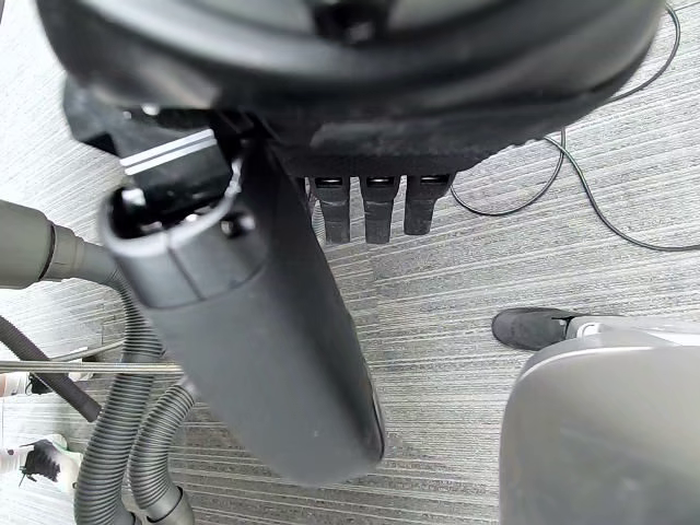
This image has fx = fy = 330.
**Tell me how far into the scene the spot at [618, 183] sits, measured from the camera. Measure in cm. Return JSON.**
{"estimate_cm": 51}

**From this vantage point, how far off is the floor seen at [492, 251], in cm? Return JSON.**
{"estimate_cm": 58}

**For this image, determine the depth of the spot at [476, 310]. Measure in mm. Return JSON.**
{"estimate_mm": 583}

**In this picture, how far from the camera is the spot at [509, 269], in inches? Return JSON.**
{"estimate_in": 22}

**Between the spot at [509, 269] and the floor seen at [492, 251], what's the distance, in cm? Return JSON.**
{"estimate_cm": 4}

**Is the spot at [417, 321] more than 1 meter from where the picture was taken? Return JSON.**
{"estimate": false}

